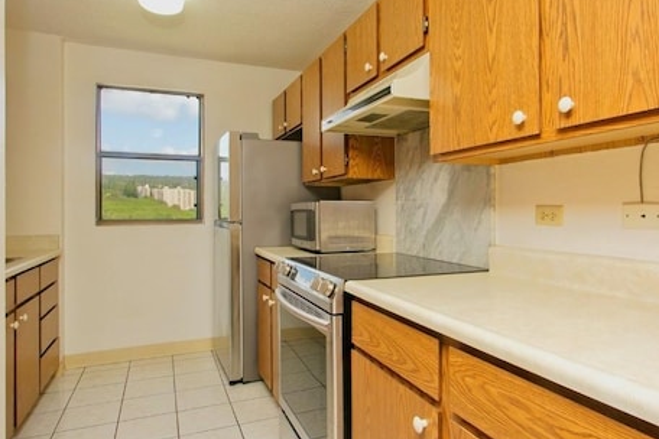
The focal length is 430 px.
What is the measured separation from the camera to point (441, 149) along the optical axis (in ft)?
4.74

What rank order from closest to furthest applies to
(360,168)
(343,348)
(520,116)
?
1. (520,116)
2. (343,348)
3. (360,168)

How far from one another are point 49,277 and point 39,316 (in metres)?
0.33

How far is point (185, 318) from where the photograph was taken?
3522mm

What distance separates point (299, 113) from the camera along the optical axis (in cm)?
297

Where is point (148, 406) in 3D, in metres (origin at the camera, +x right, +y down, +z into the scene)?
(-1.06, 1.10, 2.60)

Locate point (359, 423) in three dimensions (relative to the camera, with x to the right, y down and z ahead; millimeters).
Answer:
(100, 666, 1411)

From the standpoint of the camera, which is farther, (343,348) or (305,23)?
(305,23)

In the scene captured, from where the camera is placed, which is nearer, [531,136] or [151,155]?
[531,136]

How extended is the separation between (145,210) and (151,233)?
0.20 metres

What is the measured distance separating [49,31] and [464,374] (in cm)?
343

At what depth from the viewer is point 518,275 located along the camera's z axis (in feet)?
5.12

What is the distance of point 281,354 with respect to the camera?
213 centimetres

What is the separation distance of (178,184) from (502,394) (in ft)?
10.5

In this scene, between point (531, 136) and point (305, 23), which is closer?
point (531, 136)

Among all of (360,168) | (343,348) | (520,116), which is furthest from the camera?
(360,168)

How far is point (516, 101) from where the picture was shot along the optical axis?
3.69 ft

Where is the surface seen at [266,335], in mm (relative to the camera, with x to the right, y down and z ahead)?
(-386, 722, 2699)

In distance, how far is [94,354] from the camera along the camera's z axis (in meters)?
3.30

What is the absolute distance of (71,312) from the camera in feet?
10.7

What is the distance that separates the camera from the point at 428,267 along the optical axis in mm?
1816

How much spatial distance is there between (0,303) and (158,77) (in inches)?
95.8

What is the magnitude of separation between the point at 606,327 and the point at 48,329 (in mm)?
3055
